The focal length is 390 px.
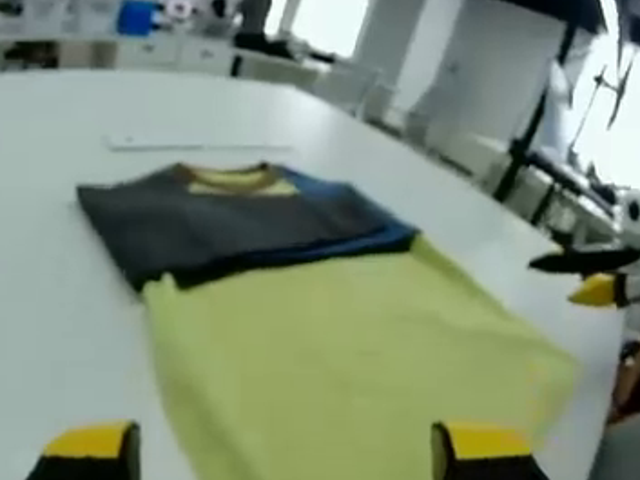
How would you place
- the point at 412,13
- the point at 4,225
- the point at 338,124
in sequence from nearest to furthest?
the point at 4,225 → the point at 338,124 → the point at 412,13

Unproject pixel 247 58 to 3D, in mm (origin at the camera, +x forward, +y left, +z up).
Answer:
(2635, 514, 1369)

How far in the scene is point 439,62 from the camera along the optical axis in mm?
4390

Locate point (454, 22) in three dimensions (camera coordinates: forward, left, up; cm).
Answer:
(414.2, -175.7, 277.1)

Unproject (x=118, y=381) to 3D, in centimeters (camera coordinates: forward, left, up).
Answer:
(17.9, 10.9, -7.6)

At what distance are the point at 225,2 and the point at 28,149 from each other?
15.241ft

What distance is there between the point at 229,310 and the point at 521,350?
0.895 ft

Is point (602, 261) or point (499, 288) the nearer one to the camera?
point (602, 261)

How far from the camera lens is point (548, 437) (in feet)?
0.783

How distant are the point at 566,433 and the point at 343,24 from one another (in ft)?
18.592

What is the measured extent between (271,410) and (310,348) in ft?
0.199

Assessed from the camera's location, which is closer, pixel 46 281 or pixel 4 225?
pixel 46 281

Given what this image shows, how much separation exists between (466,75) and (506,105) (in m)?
0.697

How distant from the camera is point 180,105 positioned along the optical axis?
2.224 ft

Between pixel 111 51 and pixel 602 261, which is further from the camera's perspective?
pixel 111 51

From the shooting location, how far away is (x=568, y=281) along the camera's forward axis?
1.842 feet

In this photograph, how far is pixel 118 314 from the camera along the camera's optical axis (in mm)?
219

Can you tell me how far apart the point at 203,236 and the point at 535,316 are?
1.249 ft

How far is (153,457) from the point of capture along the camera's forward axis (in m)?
0.150

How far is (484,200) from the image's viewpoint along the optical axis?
31.29 inches

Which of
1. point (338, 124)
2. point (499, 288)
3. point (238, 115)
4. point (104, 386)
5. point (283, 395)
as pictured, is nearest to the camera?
point (104, 386)

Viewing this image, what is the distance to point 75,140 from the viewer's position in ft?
1.386

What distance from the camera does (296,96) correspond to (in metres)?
1.117
